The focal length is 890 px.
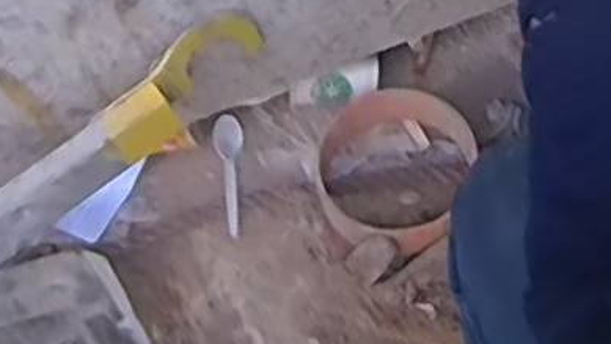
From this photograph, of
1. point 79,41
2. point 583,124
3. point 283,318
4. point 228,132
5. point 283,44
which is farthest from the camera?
point 228,132

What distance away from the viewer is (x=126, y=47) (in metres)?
0.718

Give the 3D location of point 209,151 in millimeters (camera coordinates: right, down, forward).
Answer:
(-104, -22, 973)

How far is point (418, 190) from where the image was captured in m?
0.932

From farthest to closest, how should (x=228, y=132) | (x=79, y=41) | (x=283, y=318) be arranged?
(x=228, y=132) > (x=283, y=318) > (x=79, y=41)

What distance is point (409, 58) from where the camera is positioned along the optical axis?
38.04 inches

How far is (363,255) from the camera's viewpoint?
0.847m

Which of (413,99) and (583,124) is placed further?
(413,99)

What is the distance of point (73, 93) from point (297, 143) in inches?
11.25

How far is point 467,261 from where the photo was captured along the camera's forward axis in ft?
1.589

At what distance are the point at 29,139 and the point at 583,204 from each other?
0.575 m

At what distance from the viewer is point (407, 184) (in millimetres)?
932

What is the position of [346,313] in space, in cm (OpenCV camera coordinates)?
(4.0, 13.9, 88.1)

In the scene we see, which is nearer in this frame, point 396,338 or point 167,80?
point 167,80

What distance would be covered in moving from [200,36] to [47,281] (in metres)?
0.239

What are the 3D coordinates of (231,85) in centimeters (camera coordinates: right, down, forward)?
(-6.8, -8.0, 82.7)

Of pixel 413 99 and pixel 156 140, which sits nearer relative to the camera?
pixel 156 140

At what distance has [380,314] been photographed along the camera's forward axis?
866 mm

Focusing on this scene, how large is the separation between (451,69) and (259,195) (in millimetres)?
255

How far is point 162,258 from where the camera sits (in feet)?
3.042

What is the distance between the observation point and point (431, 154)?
943 millimetres

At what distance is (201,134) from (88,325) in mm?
261

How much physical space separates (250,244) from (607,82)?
0.584 m
